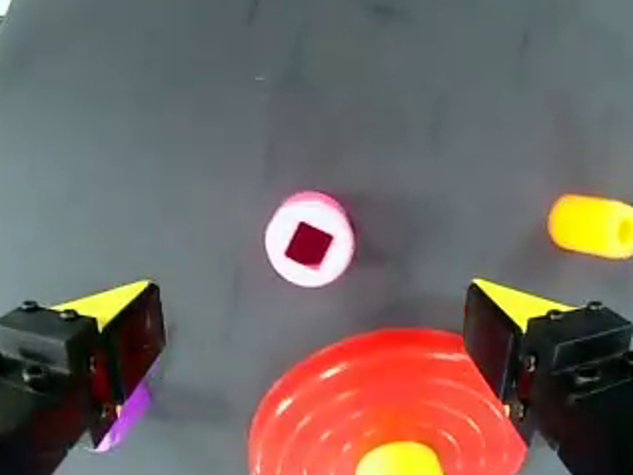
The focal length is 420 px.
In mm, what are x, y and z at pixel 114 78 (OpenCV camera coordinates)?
(-120, -88, 216)

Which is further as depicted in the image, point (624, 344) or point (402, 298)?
point (402, 298)

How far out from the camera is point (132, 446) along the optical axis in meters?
0.256

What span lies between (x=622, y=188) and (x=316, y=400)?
0.222 metres

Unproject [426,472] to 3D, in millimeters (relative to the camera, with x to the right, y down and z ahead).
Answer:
(55, 128, 194)

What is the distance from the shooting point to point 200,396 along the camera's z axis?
0.244 m

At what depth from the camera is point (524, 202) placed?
8.66 inches

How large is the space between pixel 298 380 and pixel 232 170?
0.120m

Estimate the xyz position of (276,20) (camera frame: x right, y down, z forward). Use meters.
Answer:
(-0.023, -0.118, 0.209)

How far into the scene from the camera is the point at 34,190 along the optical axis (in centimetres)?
23.0

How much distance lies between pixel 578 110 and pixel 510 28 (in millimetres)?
65

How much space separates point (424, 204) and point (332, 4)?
0.399 feet

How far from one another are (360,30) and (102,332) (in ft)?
0.641

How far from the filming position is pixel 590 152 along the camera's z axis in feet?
0.702

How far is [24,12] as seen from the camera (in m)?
0.211

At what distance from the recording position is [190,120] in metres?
0.218

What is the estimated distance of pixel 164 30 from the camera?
0.693ft

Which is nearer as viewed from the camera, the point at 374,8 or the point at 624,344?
the point at 624,344

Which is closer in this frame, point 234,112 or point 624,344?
point 624,344

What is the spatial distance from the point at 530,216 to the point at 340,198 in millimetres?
110

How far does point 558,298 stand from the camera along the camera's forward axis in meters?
0.228
